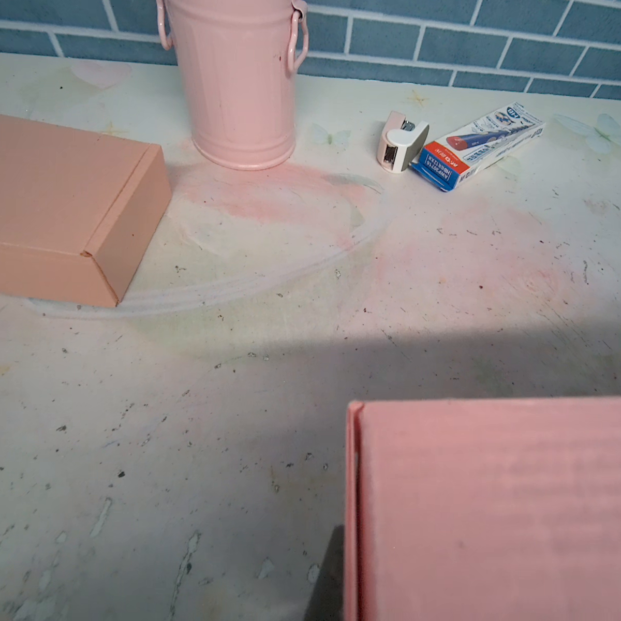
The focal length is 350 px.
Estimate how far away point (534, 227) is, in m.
0.34
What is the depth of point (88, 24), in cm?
36.4
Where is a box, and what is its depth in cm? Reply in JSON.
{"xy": [16, 205], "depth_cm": 20.0}
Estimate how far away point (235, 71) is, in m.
0.25
